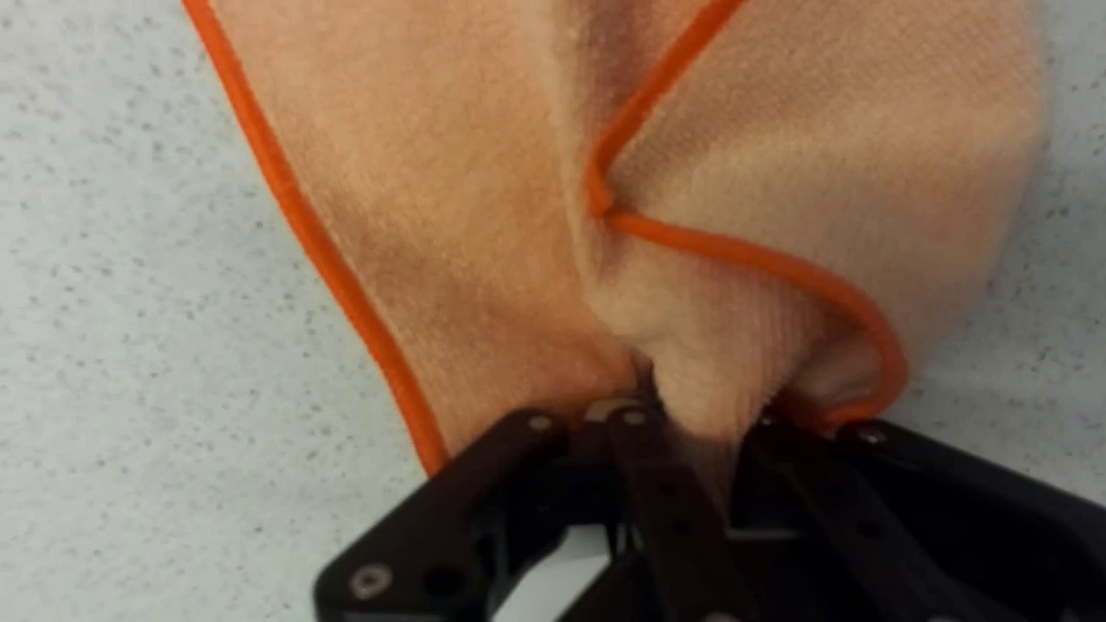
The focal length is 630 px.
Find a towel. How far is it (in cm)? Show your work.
Location: (466, 172)
Endpoints: (308, 254), (997, 254)
Apparent size = 997 - 308 = 689 px
Real size ~ 16.3 cm
Depth = focal length * real size / apparent size = 630 * 16.3 / 689 = 14.9 cm
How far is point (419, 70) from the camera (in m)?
0.131
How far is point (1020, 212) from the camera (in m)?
0.152
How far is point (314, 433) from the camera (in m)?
0.186
